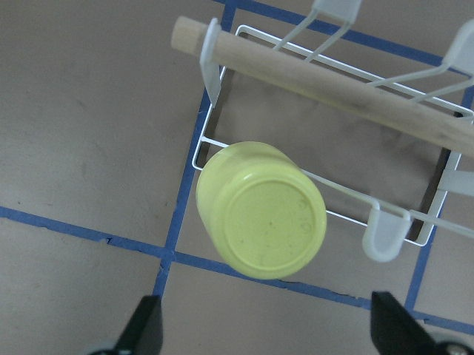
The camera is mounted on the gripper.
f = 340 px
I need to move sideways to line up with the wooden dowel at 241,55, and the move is 1.1 centimeters left.
